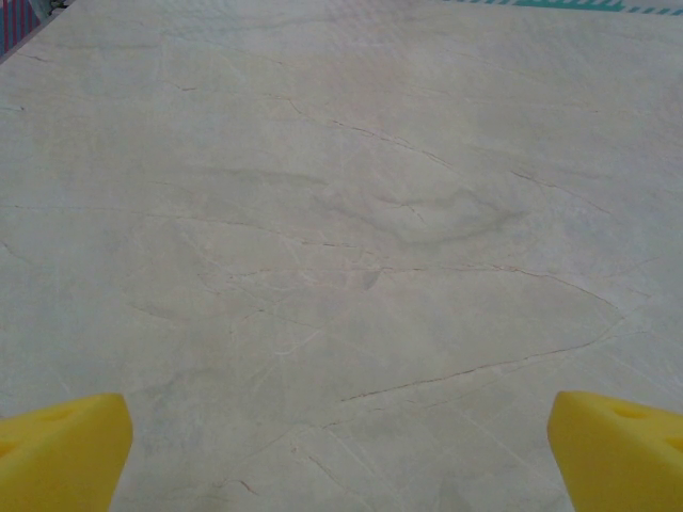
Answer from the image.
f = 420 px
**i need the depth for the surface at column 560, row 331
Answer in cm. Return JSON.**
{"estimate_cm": 16.3}

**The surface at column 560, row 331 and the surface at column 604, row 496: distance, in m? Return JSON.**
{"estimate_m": 0.096}

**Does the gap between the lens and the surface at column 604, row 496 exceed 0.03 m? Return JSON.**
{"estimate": true}

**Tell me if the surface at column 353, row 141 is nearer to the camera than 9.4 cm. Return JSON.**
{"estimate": false}

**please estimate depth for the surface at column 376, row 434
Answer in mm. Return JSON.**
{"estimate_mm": 139}

